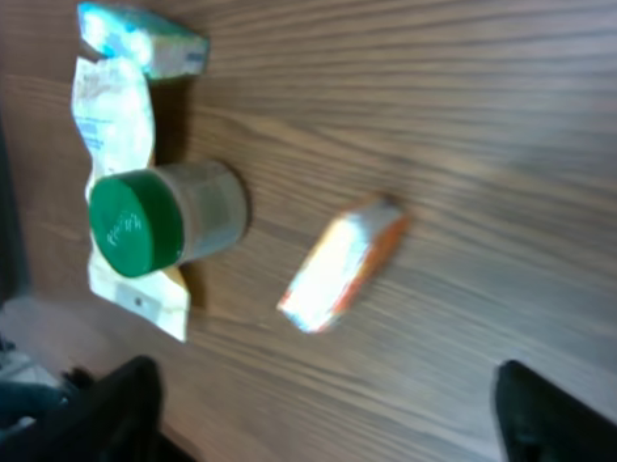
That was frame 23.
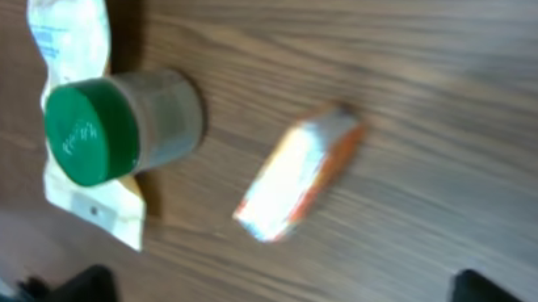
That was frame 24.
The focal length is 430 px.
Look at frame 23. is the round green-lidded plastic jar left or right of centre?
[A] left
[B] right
A
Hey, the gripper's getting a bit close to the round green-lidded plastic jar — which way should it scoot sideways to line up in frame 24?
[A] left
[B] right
A
